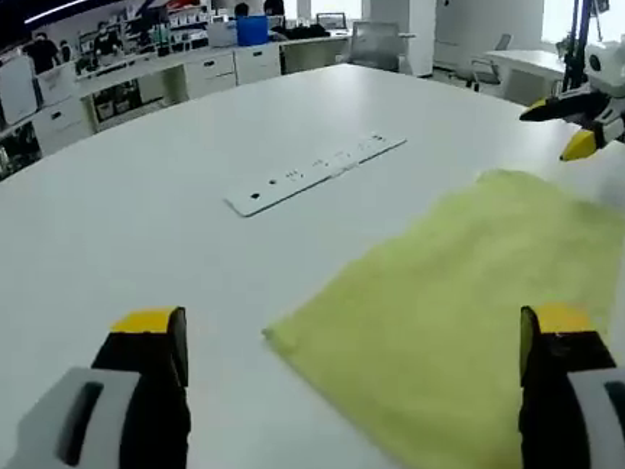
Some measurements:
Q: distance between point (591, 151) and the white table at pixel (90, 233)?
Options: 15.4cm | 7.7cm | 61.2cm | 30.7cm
61.2cm
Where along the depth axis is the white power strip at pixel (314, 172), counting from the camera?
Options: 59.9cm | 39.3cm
39.3cm
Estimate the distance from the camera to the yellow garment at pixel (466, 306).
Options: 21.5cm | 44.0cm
21.5cm
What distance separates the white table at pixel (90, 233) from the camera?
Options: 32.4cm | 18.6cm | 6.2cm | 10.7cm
32.4cm
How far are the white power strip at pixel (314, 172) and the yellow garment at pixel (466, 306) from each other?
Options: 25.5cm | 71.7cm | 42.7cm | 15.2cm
25.5cm
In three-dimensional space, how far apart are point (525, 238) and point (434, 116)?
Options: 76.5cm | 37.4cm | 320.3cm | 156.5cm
37.4cm
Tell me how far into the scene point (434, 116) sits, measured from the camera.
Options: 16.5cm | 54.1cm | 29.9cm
54.1cm
